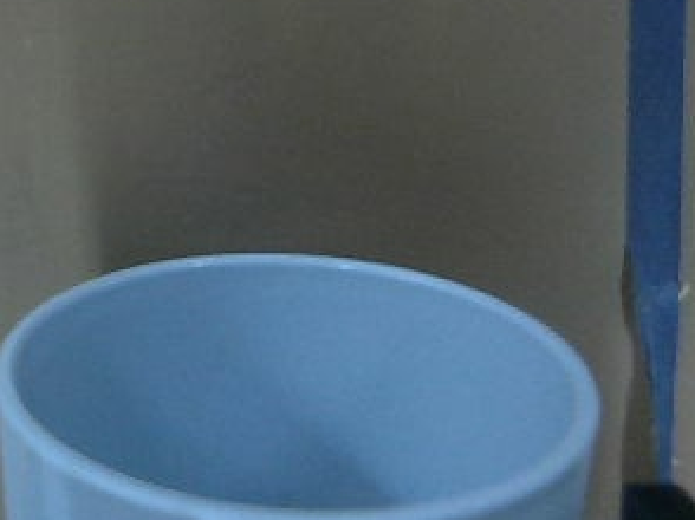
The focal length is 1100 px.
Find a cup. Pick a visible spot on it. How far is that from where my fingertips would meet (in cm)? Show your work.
Where the fingertips would meet: at (273, 514), depth ≈ 16.0 cm
Cup: at (289, 469), depth ≈ 18.1 cm
Ahead = object depth − fingertip depth = 18.1 − 16.0 = 2.1 cm
Right of the fingertips ≈ 0.4 cm
Down from the fingertips ≈ 0.0 cm
Total distance = √(ahead² + right² + down²) = √(2.1² + 0.4² + 0.0²) = 2.1 cm
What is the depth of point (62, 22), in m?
0.179
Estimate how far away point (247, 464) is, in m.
0.181
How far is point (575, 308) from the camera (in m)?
0.194
